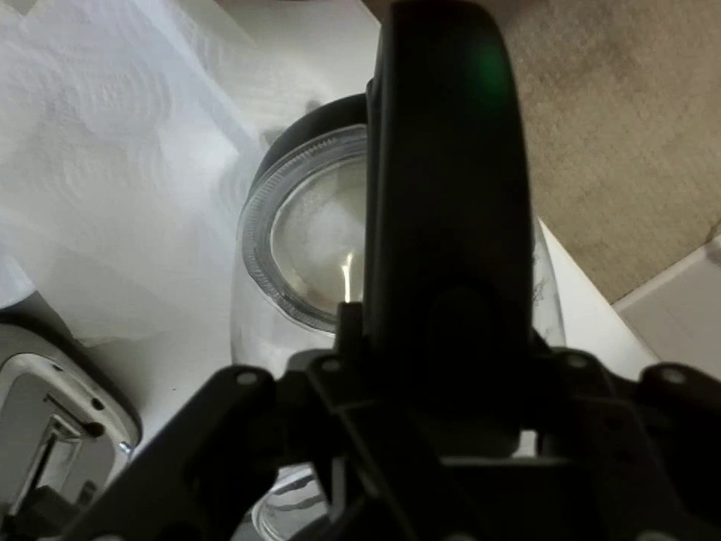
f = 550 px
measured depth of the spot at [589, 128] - 127 centimeters.
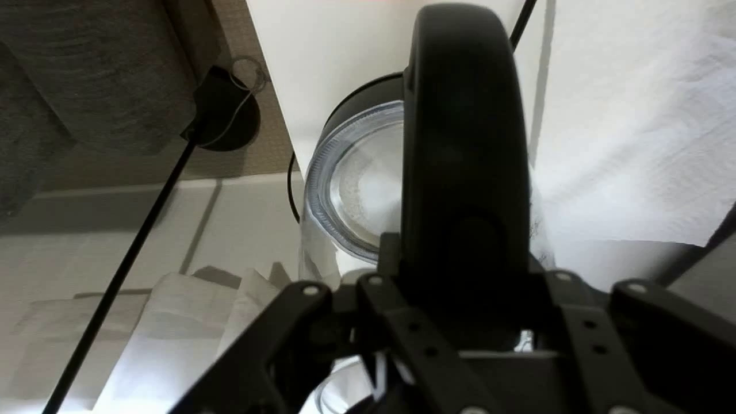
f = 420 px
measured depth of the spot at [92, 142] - 79 centimeters.
